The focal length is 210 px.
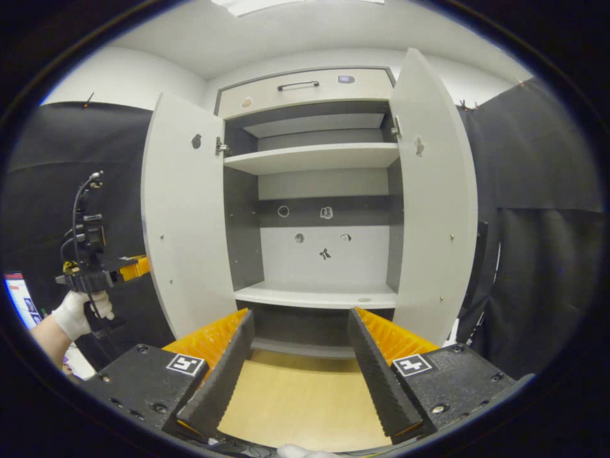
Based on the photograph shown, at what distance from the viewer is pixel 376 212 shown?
0.80m

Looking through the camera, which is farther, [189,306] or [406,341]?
[189,306]

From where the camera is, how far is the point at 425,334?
0.27 m

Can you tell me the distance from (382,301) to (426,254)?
32.2cm

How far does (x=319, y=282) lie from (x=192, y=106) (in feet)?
2.88

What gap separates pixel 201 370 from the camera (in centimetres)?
5.8

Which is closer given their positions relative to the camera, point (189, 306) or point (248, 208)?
point (189, 306)

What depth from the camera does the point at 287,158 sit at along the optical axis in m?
0.56

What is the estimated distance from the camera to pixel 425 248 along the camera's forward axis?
32.7cm

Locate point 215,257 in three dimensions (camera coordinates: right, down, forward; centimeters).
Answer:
(-24.9, 8.5, 53.9)

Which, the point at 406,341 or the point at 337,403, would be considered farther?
the point at 337,403

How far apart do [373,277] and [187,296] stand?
0.73 meters

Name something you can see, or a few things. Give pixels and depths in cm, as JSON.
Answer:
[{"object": "shoe cabinet", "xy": [310, 203], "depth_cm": 85.6}]

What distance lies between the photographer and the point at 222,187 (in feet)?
1.81

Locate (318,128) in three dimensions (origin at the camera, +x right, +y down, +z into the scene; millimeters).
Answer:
(54, -431, 705)

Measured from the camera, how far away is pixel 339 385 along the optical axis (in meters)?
0.61

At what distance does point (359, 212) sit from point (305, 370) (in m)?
0.80

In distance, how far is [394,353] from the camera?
0.08 metres
